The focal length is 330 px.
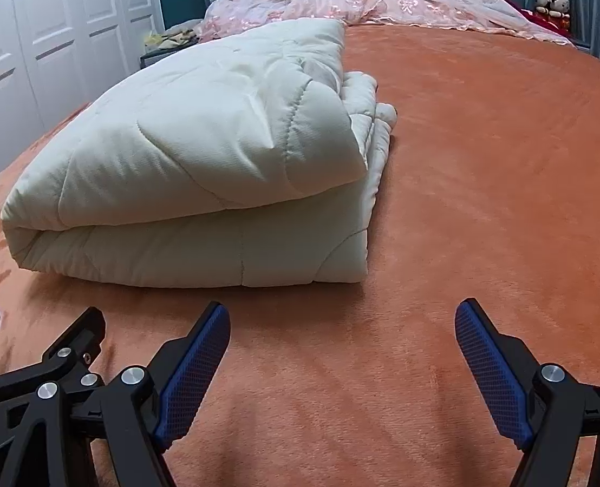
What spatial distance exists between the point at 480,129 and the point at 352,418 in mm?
317

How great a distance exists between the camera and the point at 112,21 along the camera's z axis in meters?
1.346

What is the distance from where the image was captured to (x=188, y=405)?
81mm

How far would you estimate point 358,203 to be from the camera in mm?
162

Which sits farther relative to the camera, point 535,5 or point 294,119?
point 535,5

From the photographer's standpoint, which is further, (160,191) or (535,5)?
(535,5)

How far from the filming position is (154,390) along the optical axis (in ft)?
0.245

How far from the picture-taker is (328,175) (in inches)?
5.01

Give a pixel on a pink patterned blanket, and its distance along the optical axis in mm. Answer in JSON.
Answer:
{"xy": [373, 3], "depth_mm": 1113}

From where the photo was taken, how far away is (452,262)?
0.585 ft

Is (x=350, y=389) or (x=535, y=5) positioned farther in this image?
(x=535, y=5)

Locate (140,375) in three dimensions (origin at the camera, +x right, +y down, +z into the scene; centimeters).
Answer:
(-4.2, 3.4, 7.5)

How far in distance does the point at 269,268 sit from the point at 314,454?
90 mm

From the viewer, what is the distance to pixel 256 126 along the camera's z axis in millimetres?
126

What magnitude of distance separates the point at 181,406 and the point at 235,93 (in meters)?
0.129

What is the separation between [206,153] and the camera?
0.127 metres

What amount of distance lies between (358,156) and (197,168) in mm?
64

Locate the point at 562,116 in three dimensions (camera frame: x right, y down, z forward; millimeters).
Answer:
(351, -169, 326)
